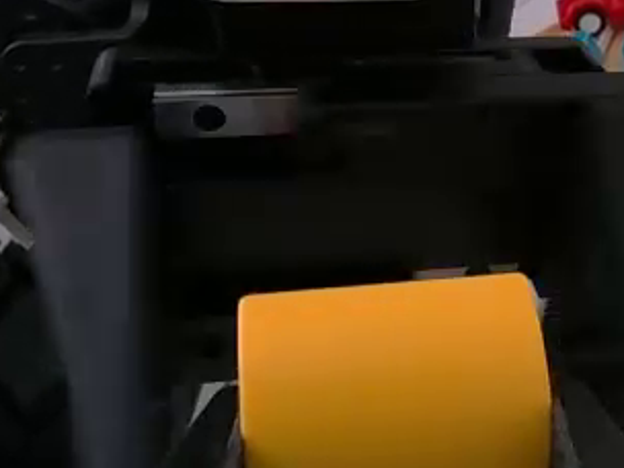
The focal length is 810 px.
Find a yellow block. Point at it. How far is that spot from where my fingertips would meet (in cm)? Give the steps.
Where the fingertips would meet: at (404, 428), depth ~ 9.5 cm
Yellow block: at (393, 399), depth ~ 7.9 cm
Ahead = object depth - fingertip depth = 7.9 - 9.5 = -1.6 cm
Right of the fingertips ~ -0.1 cm
Down from the fingertips ~ -0.9 cm
Straight-line distance = sqrt(ahead**2 + right**2 + down**2) = sqrt((-1.6)**2 + (-0.1)**2 + (-0.9)**2) = 1.8 cm
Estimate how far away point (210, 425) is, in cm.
8.0
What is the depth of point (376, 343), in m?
0.082
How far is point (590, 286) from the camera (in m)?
0.138
